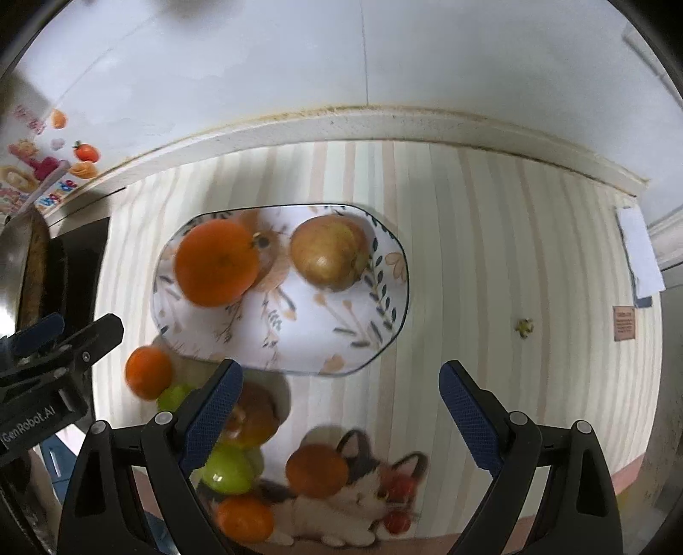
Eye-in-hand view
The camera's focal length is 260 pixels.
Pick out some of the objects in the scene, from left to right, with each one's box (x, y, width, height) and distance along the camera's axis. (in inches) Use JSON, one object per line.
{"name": "orange fruit", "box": [125, 345, 48, 55], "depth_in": 8.6}
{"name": "white floral tray", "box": [152, 204, 257, 172], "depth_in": 9.8}
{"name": "green fruit", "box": [157, 384, 36, 28], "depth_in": 8.2}
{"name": "orange fruit", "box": [174, 219, 85, 88], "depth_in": 7.7}
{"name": "green fruit", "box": [202, 443, 54, 52], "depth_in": 7.7}
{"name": "green fruit", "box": [244, 448, 21, 29], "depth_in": 9.1}
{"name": "orange fruit", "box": [285, 444, 64, 55], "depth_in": 7.4}
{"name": "reddish-brown round fruit", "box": [290, 214, 79, 78], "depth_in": 7.7}

